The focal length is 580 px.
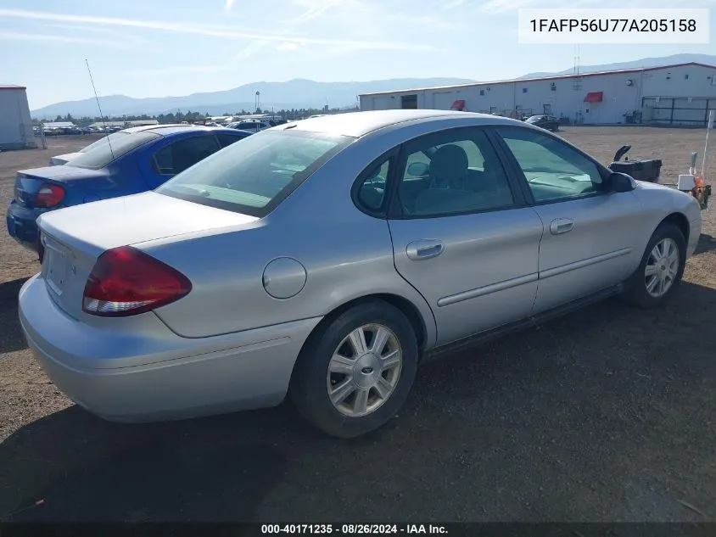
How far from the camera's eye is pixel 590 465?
2.77 metres

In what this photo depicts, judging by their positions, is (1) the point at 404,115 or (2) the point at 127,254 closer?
(2) the point at 127,254

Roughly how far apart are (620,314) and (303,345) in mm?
3038

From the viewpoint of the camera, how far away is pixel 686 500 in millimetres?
2534

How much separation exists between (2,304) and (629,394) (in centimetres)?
517

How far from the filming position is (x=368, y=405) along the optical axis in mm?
3039

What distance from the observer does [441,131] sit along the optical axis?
3449mm

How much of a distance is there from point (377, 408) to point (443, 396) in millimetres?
585

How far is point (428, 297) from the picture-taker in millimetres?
3142

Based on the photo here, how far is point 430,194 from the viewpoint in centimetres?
330

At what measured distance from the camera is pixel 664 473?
2.70m

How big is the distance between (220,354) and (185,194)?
122cm

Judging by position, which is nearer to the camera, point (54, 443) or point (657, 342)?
point (54, 443)

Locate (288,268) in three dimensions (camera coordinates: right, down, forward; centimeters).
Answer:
(-31, 0, 261)

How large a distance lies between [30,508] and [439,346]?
2.17 metres

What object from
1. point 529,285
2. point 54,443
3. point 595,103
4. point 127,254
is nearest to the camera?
point 127,254

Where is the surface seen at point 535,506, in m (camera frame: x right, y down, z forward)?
(0.77, 1.04, 2.51)

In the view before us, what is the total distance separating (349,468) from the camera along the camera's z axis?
2815 millimetres

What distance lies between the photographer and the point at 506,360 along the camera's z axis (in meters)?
3.91

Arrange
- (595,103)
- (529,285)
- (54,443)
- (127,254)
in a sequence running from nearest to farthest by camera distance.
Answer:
(127,254), (54,443), (529,285), (595,103)

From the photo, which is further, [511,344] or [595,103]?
[595,103]

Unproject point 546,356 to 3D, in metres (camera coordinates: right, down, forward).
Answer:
(1.30, 0.61, 3.96)

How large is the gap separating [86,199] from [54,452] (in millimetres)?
3018
